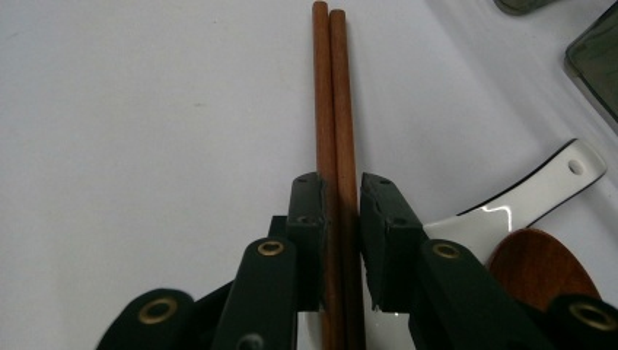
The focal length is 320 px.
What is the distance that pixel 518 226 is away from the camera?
0.11m

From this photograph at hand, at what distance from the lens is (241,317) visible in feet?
0.16

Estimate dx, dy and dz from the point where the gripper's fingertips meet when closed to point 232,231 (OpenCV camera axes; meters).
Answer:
(-0.039, 0.016, 0.014)

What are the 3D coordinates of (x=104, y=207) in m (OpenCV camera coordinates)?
(-0.086, 0.014, 0.133)

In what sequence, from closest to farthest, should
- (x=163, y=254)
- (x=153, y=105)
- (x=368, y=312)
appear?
(x=368, y=312)
(x=163, y=254)
(x=153, y=105)

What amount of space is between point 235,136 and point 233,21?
0.07 metres

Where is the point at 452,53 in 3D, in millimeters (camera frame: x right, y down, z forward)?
(67, -57, 147)

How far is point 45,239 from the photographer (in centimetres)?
13.0

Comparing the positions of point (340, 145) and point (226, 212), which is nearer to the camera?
point (340, 145)

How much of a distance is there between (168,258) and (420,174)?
10.6cm

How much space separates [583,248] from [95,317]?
0.609 feet

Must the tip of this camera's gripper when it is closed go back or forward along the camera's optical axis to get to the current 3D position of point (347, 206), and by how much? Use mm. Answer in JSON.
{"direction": "back", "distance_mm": 21}

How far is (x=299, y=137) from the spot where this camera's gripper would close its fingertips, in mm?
36

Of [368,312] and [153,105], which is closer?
[368,312]

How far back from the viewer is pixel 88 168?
0.456ft

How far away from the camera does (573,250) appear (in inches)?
4.64

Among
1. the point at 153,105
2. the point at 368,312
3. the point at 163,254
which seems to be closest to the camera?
the point at 368,312

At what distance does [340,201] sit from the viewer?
0.305ft

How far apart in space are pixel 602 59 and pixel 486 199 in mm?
71

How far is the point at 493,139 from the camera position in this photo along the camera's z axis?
0.434 ft

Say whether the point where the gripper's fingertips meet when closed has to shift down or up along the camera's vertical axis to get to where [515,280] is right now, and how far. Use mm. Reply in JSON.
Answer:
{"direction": "down", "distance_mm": 28}

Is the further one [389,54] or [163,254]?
[389,54]

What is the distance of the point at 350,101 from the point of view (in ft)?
0.43

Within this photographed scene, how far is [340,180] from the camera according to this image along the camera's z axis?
95mm

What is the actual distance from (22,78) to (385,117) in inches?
7.03

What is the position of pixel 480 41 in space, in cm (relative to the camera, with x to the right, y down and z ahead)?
(8.0, -6.3, 14.8)

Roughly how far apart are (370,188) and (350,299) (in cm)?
3.0
